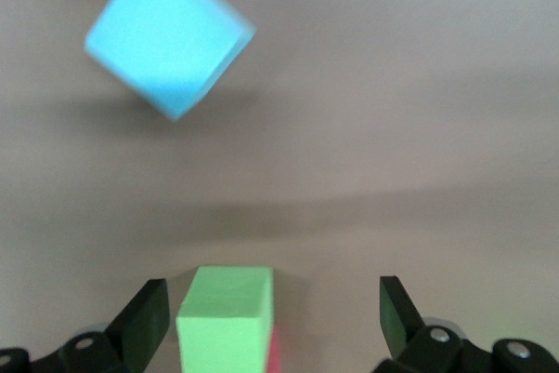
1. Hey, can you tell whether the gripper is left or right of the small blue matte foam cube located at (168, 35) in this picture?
right
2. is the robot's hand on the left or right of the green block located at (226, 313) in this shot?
right
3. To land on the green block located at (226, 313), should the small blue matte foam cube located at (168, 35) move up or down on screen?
down
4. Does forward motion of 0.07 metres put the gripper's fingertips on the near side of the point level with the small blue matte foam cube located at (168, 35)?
no
